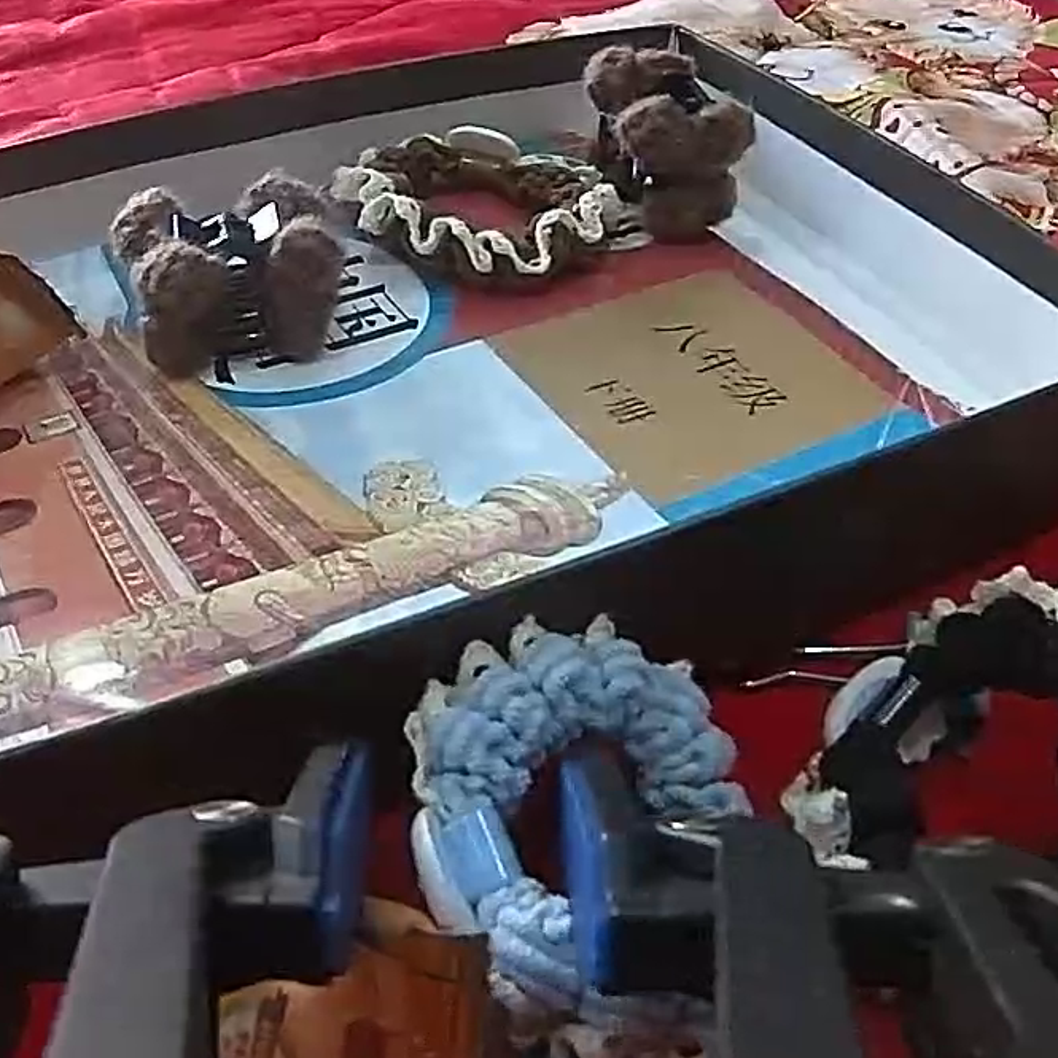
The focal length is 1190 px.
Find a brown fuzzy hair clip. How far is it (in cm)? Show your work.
Location: (239, 282)
Opposite edges: (135, 286), (344, 257)
Apparent size = sqrt((344 - 135)**2 + (286 - 257)**2) = 211 px
Physical size ~ 4.9 cm
Depth = focal length * physical size / apparent size = 1190 * 4.9 / 211 = 27.6 cm
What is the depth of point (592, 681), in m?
0.17
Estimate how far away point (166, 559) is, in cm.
22.8
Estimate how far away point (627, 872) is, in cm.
10.4
